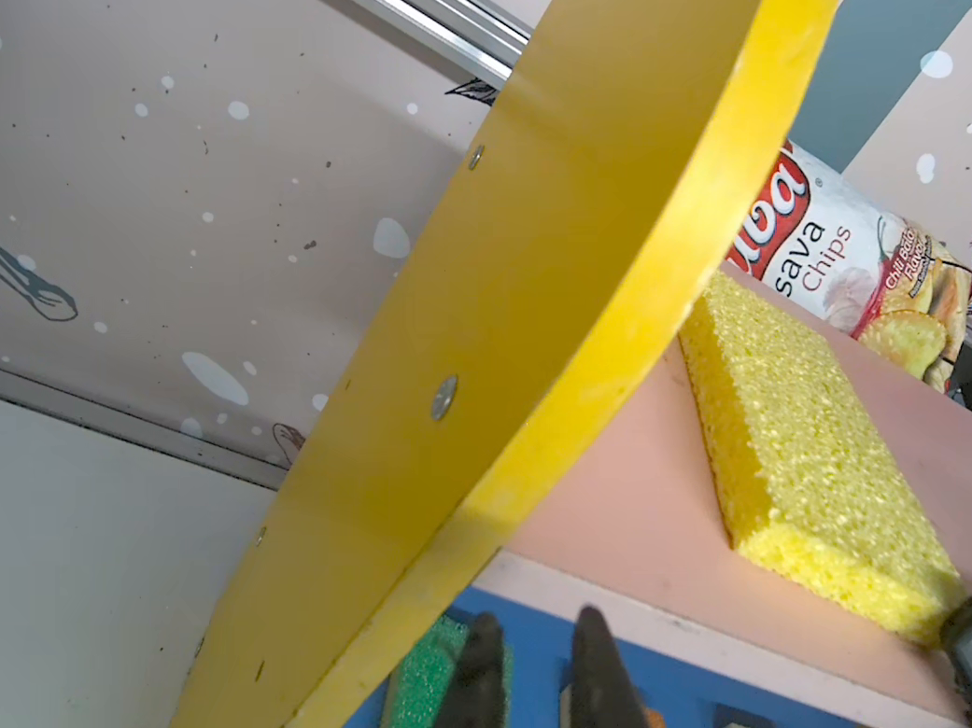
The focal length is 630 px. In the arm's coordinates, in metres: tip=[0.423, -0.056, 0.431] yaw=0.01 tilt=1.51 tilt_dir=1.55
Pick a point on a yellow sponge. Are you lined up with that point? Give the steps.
Yellow sponge: at (827, 520)
Where the gripper would land if lowered straight down: below the picture
Gap right in the picture ≈ 0.085 m
Gap up in the picture ≈ 0.051 m
Picture right, in the arm's axes = (cos(yaw), sin(yaw)) = (cos(0.01), sin(0.01)) = (1.000, 0.010)
Picture up, in the arm's axes = (-sin(yaw), cos(yaw)) = (-0.010, 1.000)
Move = gap right × picture right + gap up × picture up = 0.085 × (1.000, 0.010) + 0.051 × (-0.010, 1.000) = (0.084, 0.052) m
New position = tip + move = (0.423, -0.056) + (0.084, 0.052) = (0.507, -0.004) m
Distance to move = √(0.084² + 0.052²) = 0.099 m
Lined up (within 0.02 m)? 0.099 ≥ 0.02, so no
